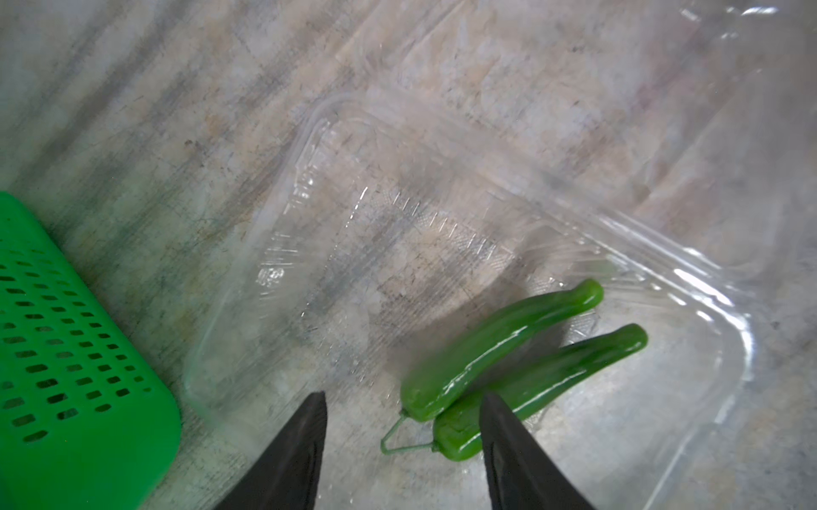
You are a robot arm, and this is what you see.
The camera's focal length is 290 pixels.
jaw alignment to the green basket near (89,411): 137 mm left; 28 mm down
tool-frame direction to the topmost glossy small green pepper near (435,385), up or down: down
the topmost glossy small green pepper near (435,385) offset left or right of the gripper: 14 mm right
